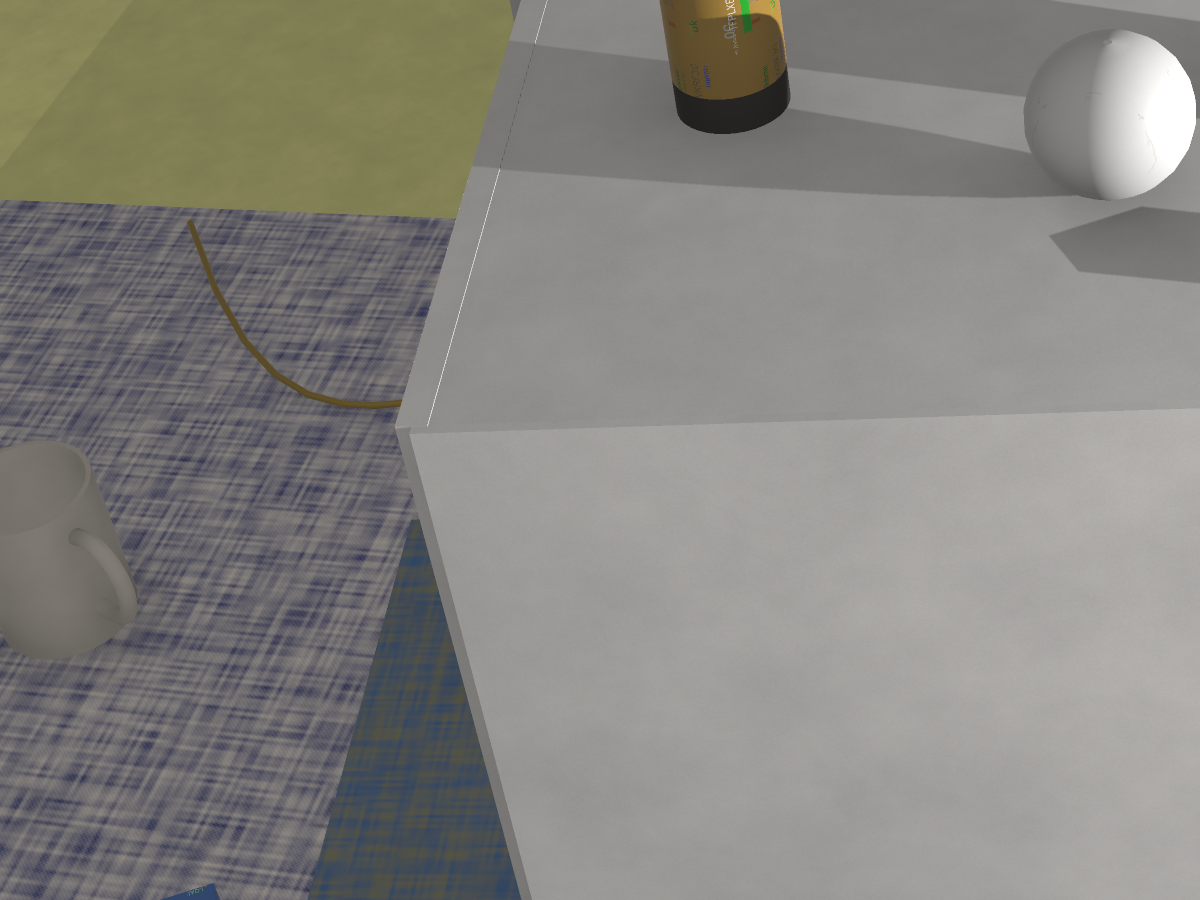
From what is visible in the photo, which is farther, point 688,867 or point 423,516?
point 688,867

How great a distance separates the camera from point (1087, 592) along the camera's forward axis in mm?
803

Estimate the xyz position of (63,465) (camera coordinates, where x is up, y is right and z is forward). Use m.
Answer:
(-0.009, -0.310, 1.418)

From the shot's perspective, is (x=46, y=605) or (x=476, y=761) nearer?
(x=476, y=761)

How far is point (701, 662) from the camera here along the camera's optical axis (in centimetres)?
84.8

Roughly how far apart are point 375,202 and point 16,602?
5.364 ft

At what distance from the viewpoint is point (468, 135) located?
3058 mm

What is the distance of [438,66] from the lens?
3197 millimetres

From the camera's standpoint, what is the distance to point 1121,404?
75.3cm

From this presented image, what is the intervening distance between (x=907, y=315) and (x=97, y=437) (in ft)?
2.866

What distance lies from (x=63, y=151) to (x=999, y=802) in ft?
8.210

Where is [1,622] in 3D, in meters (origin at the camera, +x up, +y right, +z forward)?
(-0.099, -0.344, 1.413)

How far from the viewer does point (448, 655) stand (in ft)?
4.472

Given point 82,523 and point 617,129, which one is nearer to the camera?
point 617,129

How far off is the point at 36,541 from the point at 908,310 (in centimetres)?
69.6

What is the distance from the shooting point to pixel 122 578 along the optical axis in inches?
53.56

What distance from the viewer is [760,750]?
2.865 ft

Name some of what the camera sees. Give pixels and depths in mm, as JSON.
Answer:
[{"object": "mug", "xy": [59, 556], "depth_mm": 1370}]
